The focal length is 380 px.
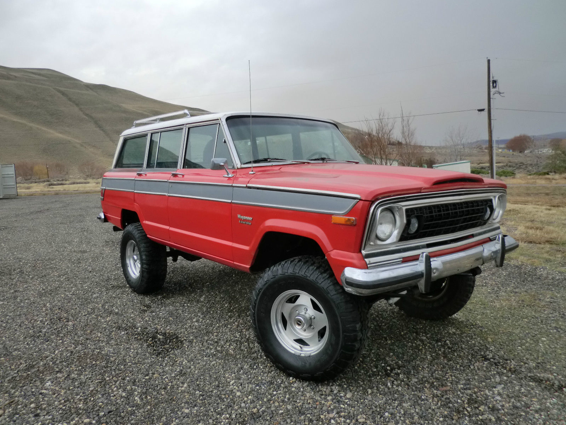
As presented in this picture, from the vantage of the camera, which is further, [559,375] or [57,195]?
[57,195]

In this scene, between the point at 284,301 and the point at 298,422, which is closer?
the point at 298,422

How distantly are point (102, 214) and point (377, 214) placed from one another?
15.2ft

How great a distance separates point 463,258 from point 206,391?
6.60ft

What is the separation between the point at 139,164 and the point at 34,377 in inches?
104

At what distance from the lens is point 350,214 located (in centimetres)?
234

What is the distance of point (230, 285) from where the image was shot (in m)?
5.00

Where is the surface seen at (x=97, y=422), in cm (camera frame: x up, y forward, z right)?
(-132, 241, -116)

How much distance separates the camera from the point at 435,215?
2588mm

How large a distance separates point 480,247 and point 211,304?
2882mm

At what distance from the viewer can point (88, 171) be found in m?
58.0

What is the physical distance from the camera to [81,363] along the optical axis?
311 centimetres

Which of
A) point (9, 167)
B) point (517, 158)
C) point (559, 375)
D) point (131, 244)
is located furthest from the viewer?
point (517, 158)

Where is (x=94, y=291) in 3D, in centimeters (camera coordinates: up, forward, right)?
(-102, 493, -242)

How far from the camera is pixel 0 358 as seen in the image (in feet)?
10.7

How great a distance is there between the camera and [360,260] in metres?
2.32

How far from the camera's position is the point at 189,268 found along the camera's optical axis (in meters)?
5.92

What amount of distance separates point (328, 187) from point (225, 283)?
3.00 m

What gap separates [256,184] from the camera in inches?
117

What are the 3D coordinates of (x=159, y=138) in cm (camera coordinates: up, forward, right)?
(86, 445, -144)

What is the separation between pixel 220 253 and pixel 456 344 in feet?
7.20

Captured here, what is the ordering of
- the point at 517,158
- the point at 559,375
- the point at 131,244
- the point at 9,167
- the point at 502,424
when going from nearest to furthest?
the point at 502,424
the point at 559,375
the point at 131,244
the point at 9,167
the point at 517,158

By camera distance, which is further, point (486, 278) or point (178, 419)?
point (486, 278)
